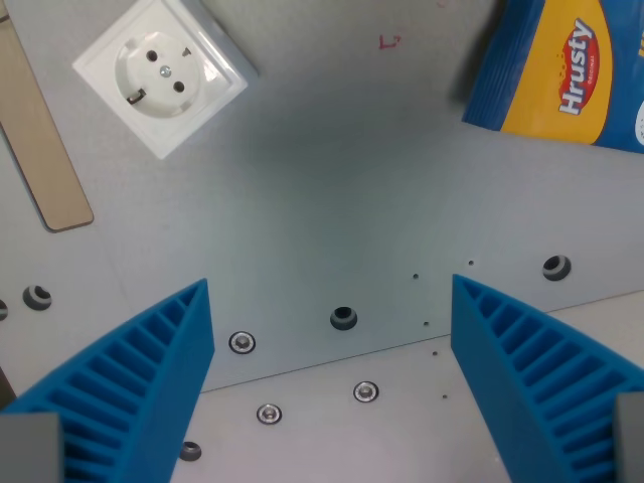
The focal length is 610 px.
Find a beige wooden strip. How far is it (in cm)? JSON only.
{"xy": [25, 118], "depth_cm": 35.2}
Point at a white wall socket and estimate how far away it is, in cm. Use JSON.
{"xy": [164, 67], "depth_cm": 30.4}
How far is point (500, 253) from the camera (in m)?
0.40
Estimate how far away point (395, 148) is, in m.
0.37
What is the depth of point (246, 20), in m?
0.33
